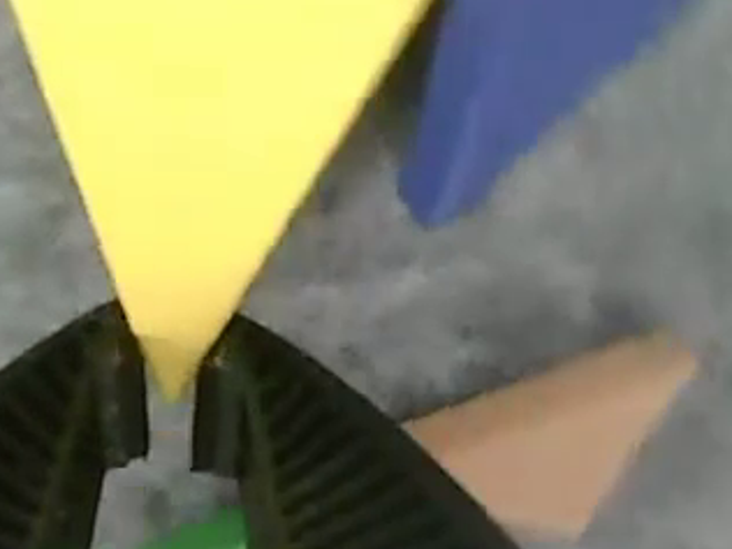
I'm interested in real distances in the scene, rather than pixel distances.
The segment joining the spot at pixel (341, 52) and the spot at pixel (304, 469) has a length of 4.1 centimeters.
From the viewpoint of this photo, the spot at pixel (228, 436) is 11.7 centimeters away.
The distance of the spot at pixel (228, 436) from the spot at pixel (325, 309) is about 2.9 centimeters.
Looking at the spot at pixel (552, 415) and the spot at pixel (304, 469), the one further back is the spot at pixel (552, 415).
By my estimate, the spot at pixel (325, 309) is 14.1 centimeters from the camera.
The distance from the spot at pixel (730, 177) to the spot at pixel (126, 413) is 8.0 centimeters.
